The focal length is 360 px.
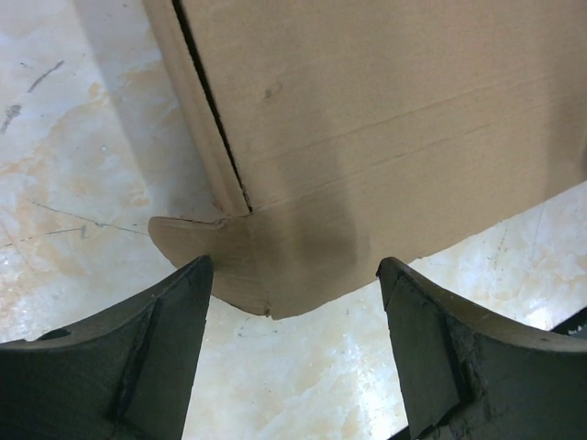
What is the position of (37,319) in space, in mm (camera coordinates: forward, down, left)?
(164, 46, 121)

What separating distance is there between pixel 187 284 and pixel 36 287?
94 mm

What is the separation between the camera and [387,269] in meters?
0.14

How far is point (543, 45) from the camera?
172mm

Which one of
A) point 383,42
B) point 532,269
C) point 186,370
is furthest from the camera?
point 532,269

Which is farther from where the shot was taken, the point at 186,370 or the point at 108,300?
the point at 108,300

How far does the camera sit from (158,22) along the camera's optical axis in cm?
16.2

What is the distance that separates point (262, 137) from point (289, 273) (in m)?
0.06

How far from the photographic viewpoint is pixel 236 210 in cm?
13.1

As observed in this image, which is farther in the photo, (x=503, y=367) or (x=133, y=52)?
(x=133, y=52)

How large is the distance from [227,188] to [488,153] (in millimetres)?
128

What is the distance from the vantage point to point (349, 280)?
0.523 feet

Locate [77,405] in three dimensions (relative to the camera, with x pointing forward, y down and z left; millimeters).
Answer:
(61, 32, 38)

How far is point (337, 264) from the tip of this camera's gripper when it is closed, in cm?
1.6

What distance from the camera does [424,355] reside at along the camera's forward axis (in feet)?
0.33

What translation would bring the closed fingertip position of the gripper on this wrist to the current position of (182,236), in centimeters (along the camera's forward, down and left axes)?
(0.9, -1.2, 5.2)

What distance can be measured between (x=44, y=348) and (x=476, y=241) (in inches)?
10.48

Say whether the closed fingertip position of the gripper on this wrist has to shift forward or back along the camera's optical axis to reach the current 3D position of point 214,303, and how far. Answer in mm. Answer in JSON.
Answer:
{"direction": "forward", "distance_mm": 45}

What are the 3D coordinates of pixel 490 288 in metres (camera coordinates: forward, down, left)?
(0.272, 0.052, -0.147)

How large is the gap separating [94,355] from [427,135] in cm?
14.5

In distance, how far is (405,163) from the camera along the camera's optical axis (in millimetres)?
155

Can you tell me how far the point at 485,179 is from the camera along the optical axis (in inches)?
6.97

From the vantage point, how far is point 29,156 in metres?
0.15

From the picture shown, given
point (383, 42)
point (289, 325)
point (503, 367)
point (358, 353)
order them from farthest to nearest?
point (358, 353) → point (289, 325) → point (383, 42) → point (503, 367)

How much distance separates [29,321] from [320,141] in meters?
0.15

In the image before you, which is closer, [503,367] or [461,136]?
[503,367]

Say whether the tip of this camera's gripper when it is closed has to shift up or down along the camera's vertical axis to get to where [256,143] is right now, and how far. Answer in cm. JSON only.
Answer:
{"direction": "up", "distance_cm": 4.7}
